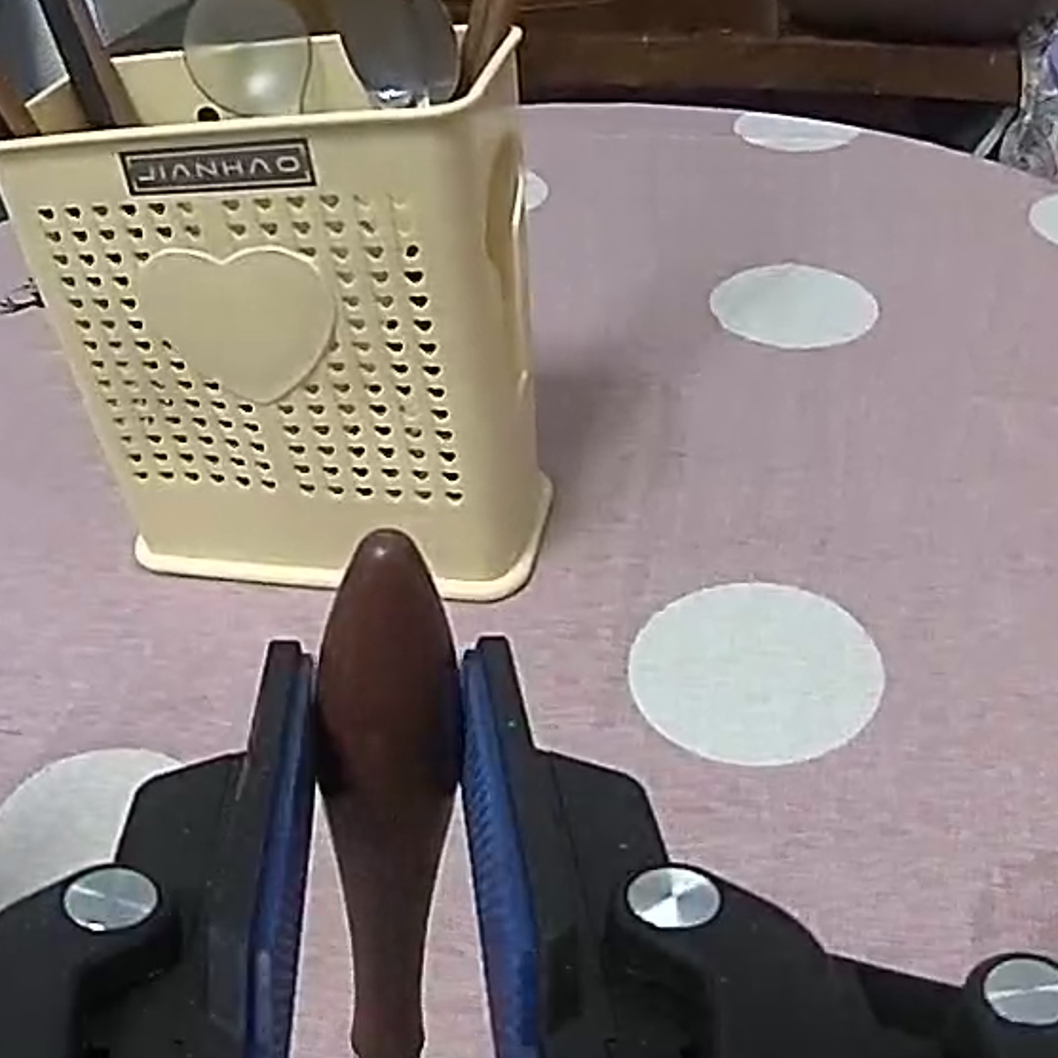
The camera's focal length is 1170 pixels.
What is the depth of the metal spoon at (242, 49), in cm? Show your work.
Physical size: about 3.7 cm
Opposite edges: (183, 49), (310, 49)
Size in the image = 310 - 183 = 127 px
Distance from the camera = focal length * physical size / size in the image = 1170 * 3.7 / 127 = 34.1 cm
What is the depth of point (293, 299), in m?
0.302
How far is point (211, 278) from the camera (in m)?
0.305
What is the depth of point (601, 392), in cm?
43.0
